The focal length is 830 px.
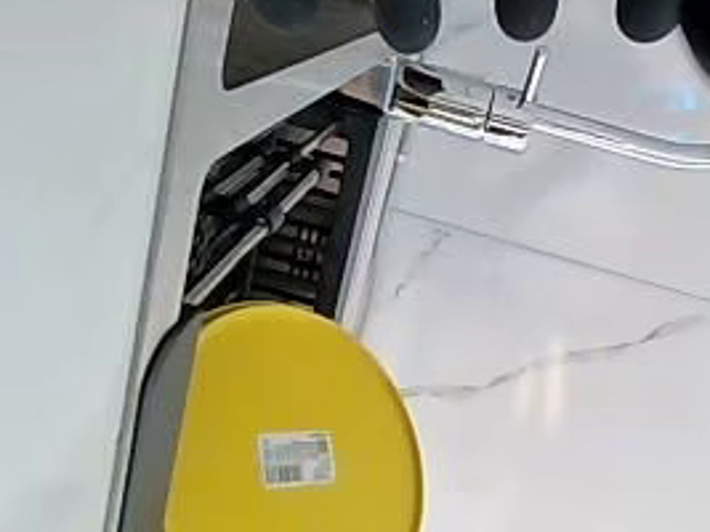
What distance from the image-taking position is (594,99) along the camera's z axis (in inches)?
26.44

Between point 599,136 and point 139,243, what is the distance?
1.742ft

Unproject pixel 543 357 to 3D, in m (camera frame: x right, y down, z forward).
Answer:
(0.176, 0.087, 0.766)

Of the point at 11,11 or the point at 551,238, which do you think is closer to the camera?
the point at 11,11

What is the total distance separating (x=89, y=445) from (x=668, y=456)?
0.66 meters

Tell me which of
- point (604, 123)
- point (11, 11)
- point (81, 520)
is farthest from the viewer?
point (604, 123)

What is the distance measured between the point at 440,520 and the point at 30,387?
2.318 ft

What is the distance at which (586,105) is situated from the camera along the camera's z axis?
0.67 meters

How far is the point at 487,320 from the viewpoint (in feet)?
2.51

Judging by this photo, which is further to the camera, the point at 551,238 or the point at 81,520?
the point at 551,238

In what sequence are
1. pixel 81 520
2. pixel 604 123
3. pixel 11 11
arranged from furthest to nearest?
pixel 604 123 > pixel 81 520 > pixel 11 11

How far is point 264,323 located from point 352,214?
0.381 feet

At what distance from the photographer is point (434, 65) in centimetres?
69.1

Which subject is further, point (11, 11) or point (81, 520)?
point (81, 520)

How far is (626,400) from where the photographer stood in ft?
2.50

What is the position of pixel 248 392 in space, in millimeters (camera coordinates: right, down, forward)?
(-55, 67, 476)

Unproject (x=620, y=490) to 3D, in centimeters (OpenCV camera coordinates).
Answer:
(26.0, 22.2, 79.9)

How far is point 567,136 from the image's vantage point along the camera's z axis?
2.247ft

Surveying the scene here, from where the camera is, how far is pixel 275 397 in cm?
48.3

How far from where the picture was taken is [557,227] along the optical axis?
0.72m

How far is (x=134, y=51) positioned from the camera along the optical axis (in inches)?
7.48

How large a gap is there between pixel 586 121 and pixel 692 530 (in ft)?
1.41
